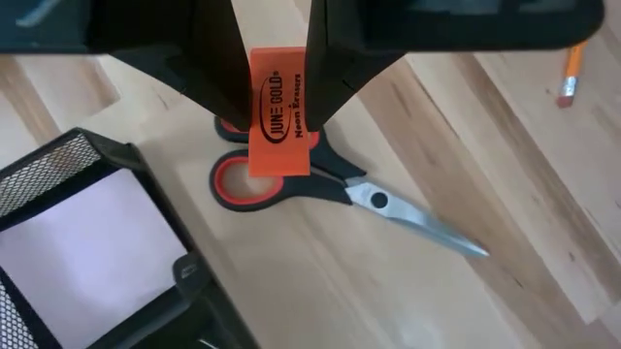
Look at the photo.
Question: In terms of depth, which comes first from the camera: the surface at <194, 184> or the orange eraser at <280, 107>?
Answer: The orange eraser at <280, 107>

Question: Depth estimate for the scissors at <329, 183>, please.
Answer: 7.7 in

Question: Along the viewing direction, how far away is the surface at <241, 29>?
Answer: 8.3 in

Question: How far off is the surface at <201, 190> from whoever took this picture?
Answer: 7.8 in

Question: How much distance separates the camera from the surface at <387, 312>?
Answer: 7.7 in

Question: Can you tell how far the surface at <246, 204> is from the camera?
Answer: 7.6 in

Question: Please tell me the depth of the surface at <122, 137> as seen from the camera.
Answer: 7.8 in

